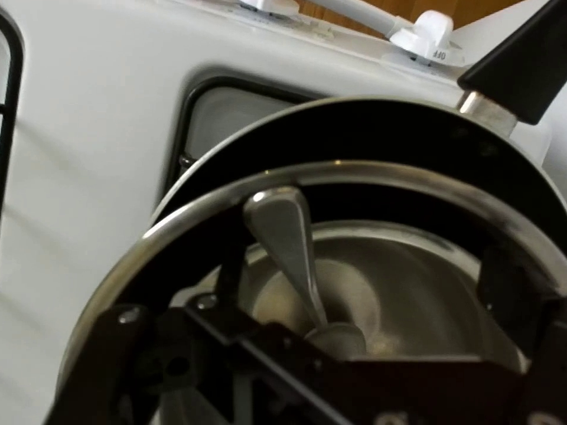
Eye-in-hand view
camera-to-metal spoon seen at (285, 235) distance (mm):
157
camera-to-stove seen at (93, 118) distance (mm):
272
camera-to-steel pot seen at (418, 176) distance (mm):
148
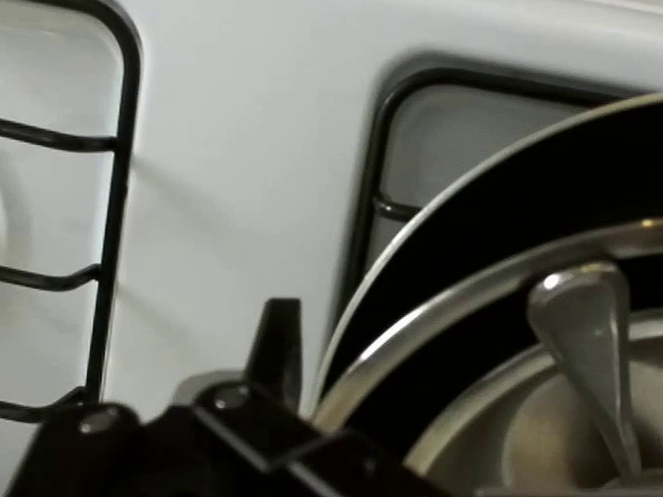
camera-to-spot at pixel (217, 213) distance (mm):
315
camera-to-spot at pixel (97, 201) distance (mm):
335
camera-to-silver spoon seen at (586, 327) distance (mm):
170
